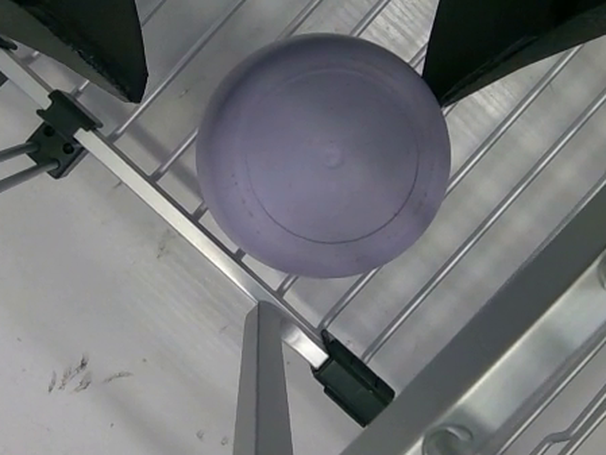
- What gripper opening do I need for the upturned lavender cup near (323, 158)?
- Just about 57 mm.
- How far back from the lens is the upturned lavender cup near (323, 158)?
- Maybe 112 mm.
